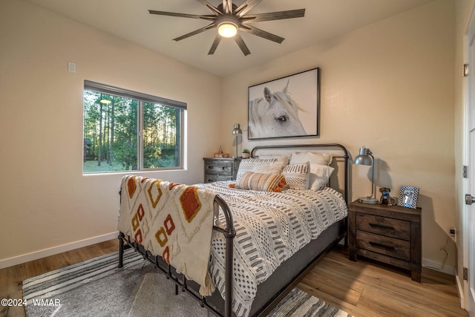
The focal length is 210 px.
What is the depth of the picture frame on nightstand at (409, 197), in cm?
212.7
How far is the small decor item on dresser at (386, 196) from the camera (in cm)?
224.2
